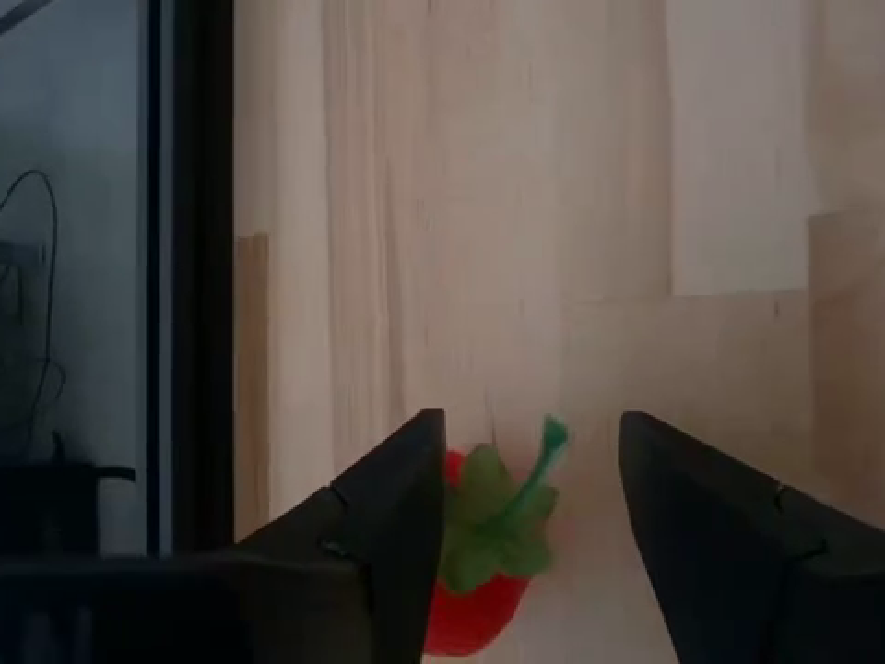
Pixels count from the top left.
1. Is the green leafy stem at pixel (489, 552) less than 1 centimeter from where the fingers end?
no
